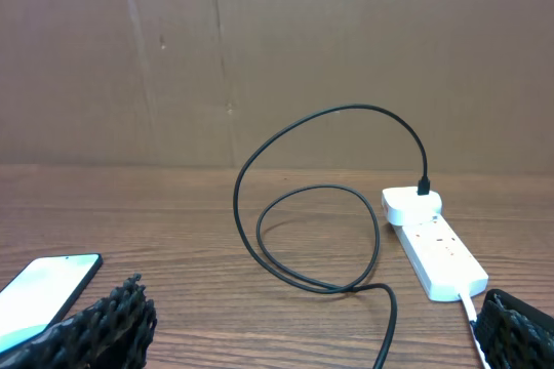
**Say whether the arm needs to shift left or right to align with the phone at (x=34, y=300).**
left

**Would the hand remain short of the phone at (x=34, y=300) following a 9.4 cm forward move along its axis? True or false?**
true

